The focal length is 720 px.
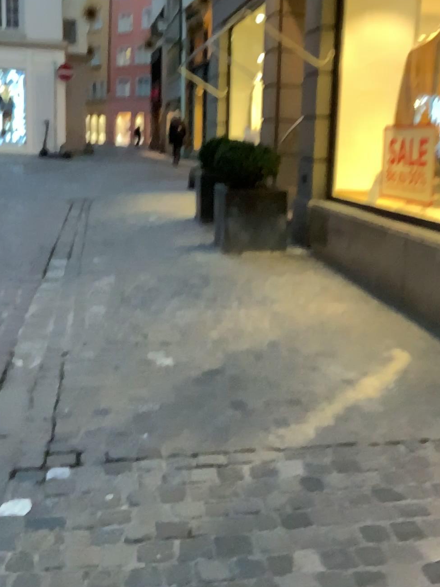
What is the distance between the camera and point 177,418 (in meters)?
3.09

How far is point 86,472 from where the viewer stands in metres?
2.61

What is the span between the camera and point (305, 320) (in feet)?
14.9

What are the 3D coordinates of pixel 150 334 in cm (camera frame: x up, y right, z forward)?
(-23, -40, 423)

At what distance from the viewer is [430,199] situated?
471 cm

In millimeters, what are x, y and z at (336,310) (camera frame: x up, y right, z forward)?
(-112, 770, 4769)

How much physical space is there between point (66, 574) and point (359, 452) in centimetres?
122

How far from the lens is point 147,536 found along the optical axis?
7.31ft

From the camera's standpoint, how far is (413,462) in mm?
2699

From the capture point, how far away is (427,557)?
83.7 inches

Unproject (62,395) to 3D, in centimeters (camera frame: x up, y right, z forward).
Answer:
(-46, -71, 333)

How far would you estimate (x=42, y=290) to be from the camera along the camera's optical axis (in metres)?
5.04

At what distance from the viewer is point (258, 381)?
352 centimetres
